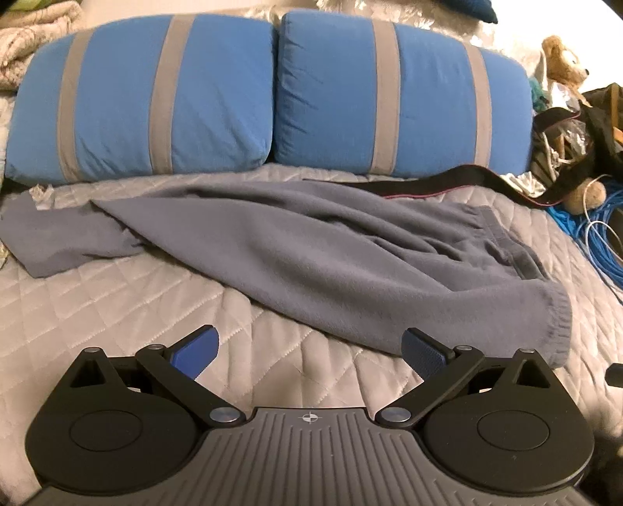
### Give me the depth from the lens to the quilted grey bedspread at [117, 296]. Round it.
about 22 cm

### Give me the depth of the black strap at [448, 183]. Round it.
about 46 cm

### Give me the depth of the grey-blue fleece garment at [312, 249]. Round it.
about 26 cm

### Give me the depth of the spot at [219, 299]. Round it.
about 23 cm

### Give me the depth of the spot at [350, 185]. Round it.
about 44 cm

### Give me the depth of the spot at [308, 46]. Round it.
about 40 cm

